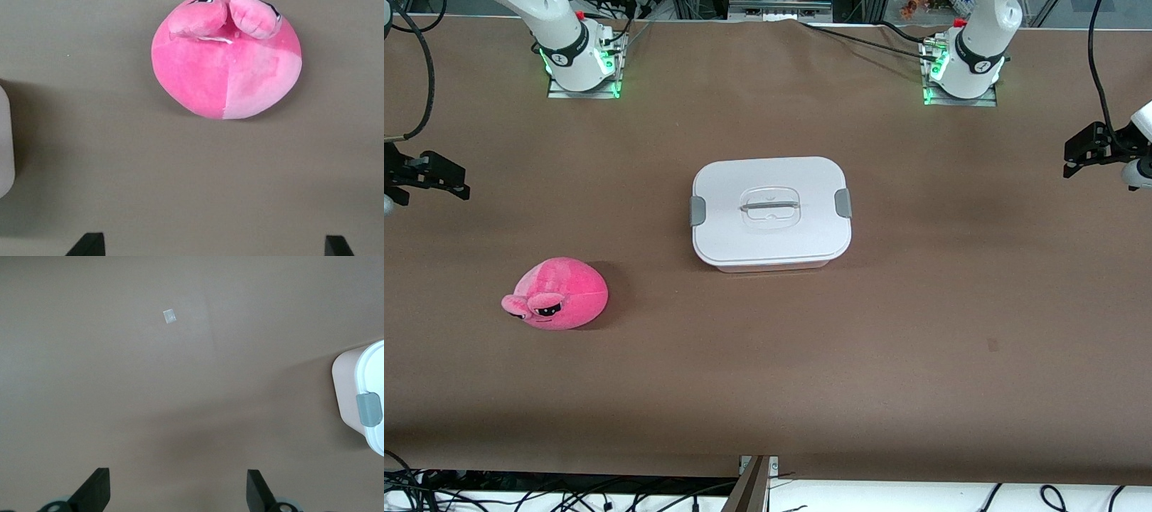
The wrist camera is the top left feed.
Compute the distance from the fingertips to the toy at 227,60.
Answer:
10.5 inches away.
